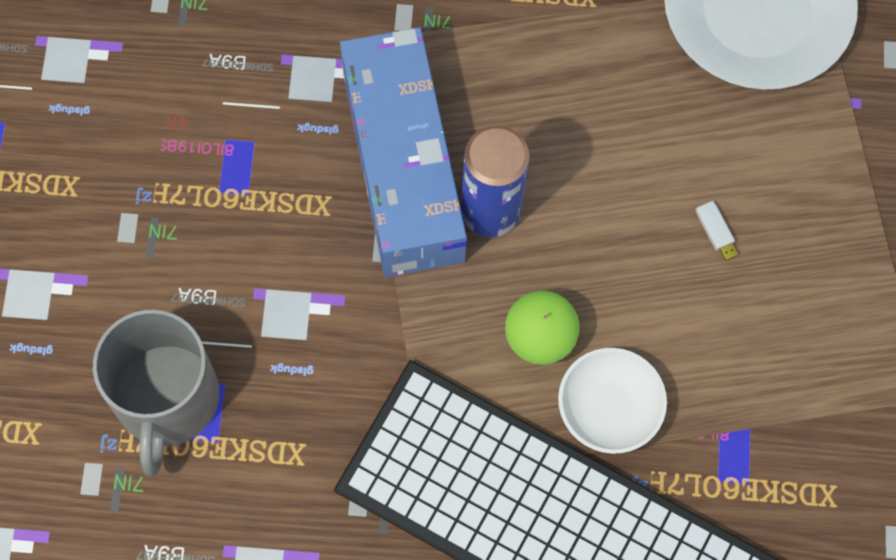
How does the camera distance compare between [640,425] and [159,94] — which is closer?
[640,425]

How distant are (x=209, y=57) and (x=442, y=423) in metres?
0.409

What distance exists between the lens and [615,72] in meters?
1.568

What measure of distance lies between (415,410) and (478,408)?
5.4cm

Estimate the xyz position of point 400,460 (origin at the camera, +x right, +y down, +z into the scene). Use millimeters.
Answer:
(-40, 152, 1434)

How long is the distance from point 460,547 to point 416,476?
7.0 centimetres

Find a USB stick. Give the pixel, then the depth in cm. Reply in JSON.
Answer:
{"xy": [717, 229], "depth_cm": 151.1}

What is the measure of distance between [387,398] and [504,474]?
0.119 metres

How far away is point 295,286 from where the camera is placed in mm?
1501

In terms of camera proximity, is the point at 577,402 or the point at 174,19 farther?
the point at 174,19

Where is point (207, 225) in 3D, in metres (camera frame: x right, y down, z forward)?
(-0.214, -0.049, 1.517)

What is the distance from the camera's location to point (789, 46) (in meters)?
1.574

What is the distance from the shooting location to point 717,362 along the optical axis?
1483 millimetres

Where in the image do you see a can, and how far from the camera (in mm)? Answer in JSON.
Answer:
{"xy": [493, 180], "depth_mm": 1389}

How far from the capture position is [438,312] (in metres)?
1.493

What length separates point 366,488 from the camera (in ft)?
4.679

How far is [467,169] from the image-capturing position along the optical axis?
4.594 feet

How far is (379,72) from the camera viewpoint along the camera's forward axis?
4.888 ft
